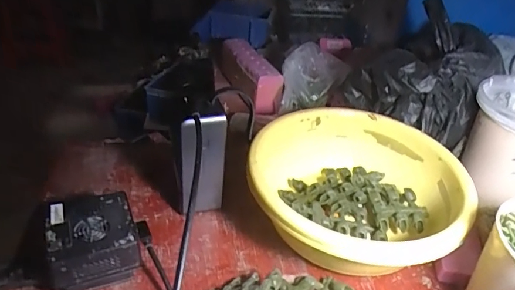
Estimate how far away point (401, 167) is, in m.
0.413
